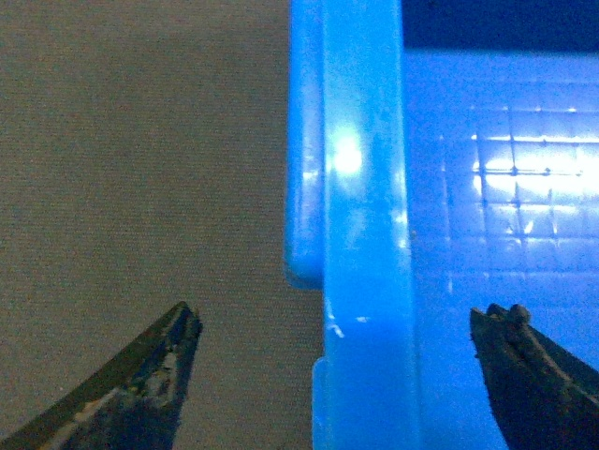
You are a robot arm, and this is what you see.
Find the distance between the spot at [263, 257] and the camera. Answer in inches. It's 9.2 inches away.
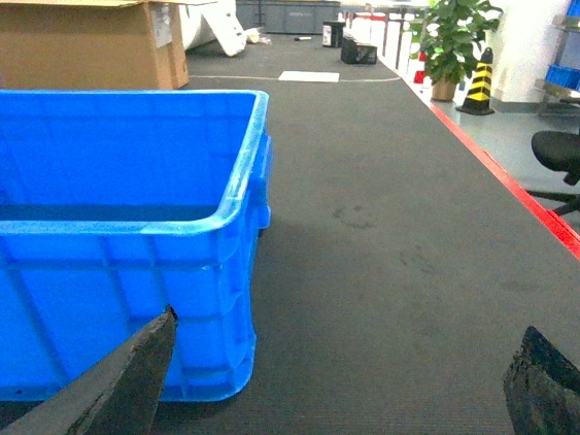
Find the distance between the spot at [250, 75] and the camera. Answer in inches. It's 59.2 inches away.
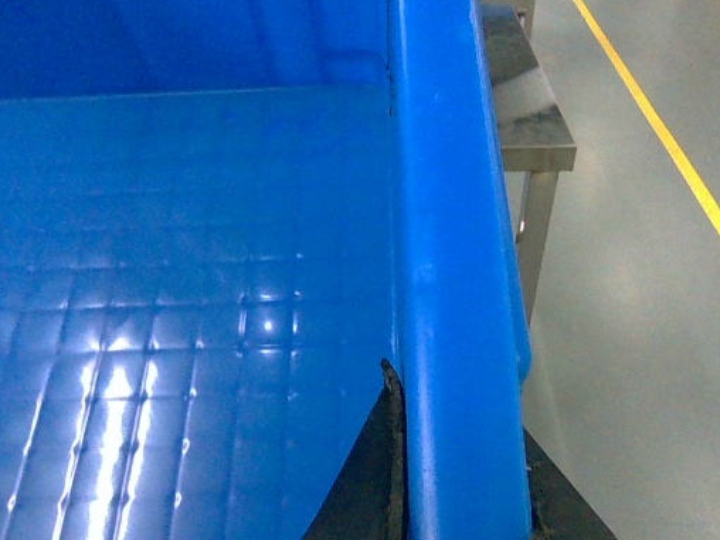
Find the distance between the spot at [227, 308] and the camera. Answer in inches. It's 10.3 inches away.
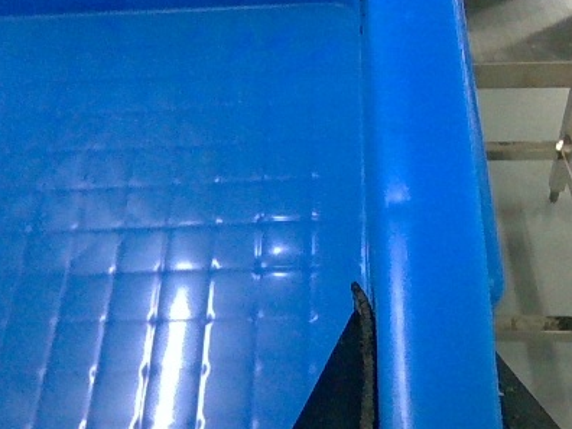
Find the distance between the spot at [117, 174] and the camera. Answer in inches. It's 11.1 inches away.
